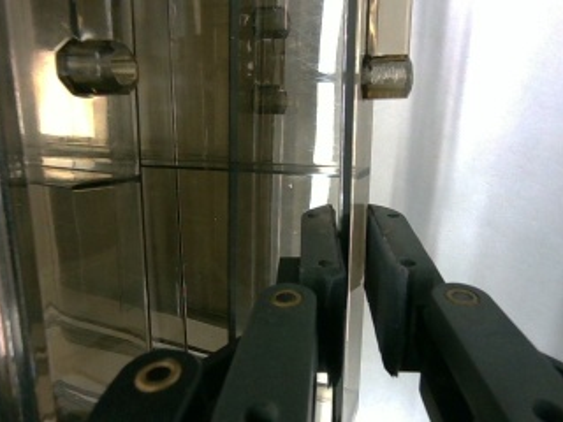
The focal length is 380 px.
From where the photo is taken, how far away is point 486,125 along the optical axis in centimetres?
12.4

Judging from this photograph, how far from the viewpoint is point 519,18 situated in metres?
0.115

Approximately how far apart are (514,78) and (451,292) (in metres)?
0.091

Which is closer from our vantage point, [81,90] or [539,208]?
[81,90]

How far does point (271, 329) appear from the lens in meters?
0.062

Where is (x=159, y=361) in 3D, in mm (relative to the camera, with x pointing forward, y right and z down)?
(59, -18, 23)

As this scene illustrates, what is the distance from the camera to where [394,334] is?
73mm

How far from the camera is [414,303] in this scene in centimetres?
7.2

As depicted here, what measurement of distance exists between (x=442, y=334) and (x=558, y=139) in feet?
0.313

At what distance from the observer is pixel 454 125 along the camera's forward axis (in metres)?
0.128

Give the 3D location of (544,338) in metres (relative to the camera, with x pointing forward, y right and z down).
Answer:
(0.127, 0.094, 0.046)

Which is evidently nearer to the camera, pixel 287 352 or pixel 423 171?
pixel 287 352

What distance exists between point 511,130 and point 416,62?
0.132 feet

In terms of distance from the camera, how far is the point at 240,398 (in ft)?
0.163

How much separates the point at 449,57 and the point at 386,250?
84mm

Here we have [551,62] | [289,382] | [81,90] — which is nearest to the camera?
[289,382]

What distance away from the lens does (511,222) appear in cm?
12.6
